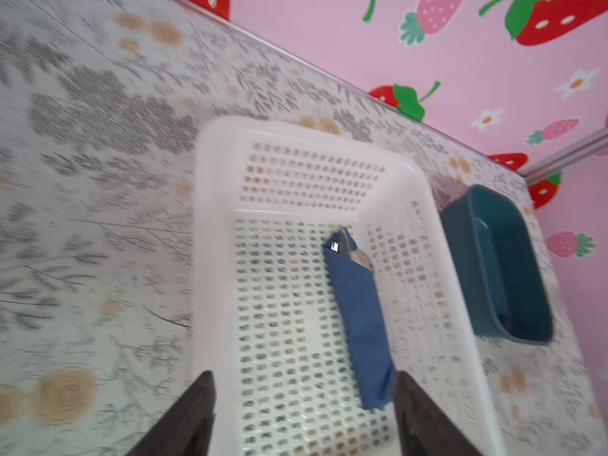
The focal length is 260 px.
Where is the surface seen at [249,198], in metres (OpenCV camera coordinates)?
(-0.066, -0.032, 0.305)

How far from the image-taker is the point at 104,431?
0.197m

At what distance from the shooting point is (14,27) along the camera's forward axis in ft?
0.917

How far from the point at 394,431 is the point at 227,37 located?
1.847 feet

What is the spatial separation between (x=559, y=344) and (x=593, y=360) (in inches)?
5.29

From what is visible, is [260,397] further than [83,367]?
Yes

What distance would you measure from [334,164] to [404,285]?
167 mm

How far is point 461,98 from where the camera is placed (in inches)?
21.92

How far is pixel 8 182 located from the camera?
0.230 meters

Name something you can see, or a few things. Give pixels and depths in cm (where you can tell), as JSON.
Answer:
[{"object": "white perforated basket", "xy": [211, 276]}, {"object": "dark blue paper napkin", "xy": [359, 316], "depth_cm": 30.3}, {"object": "utensils", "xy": [359, 258], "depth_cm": 35.6}, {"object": "empty teal plastic tray", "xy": [461, 257], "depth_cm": 41.1}]

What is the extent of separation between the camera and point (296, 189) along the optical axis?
310mm

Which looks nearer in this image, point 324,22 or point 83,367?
point 83,367

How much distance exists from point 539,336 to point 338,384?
1.141 feet

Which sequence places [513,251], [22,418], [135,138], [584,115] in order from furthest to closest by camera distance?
[584,115] → [513,251] → [135,138] → [22,418]

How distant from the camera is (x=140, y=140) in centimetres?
29.2

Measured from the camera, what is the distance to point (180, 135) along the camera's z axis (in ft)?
1.033

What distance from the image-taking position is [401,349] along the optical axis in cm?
31.7

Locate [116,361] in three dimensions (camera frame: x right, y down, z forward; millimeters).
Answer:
(-162, 107, 216)
